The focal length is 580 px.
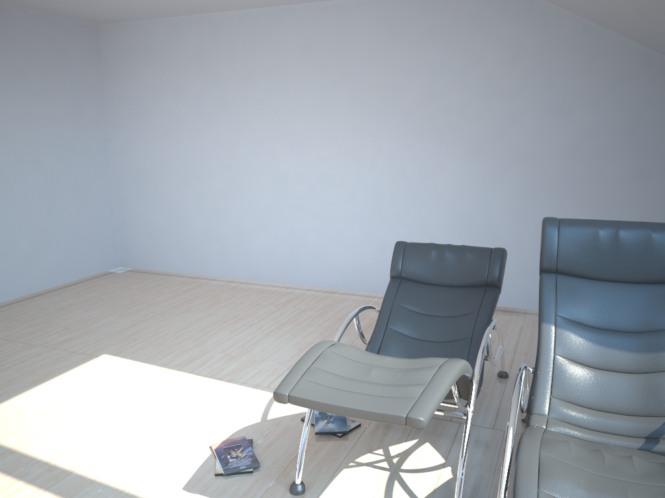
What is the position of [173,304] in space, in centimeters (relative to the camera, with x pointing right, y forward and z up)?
(-160, 581, -56)

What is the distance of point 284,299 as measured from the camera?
5926 mm

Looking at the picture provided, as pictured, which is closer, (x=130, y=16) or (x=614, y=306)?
(x=614, y=306)

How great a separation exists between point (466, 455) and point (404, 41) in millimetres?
4027

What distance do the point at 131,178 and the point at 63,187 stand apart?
0.81 m

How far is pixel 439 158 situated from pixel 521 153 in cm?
74

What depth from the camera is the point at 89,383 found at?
3.99 meters

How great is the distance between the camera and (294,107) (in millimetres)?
5935

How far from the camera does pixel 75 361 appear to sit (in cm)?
438

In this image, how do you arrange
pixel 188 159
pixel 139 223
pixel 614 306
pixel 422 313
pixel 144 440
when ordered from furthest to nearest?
pixel 139 223 → pixel 188 159 → pixel 422 313 → pixel 144 440 → pixel 614 306

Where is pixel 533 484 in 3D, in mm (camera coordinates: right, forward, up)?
(682, 1954, -801)

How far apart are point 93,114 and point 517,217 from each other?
191 inches

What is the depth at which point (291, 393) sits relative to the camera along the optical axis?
7.50 feet

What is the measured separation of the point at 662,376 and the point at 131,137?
6.03 m

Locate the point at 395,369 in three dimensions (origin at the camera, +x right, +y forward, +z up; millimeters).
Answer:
(275, 2503, -526)

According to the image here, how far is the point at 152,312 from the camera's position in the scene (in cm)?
556

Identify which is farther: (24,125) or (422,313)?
(24,125)

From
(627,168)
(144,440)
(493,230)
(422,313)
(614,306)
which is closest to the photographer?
(614,306)

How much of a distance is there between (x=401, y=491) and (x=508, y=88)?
3699mm

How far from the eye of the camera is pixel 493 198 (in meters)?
5.34

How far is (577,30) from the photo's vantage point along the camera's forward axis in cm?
481

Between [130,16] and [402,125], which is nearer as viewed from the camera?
[402,125]

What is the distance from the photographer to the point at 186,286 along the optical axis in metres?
6.46
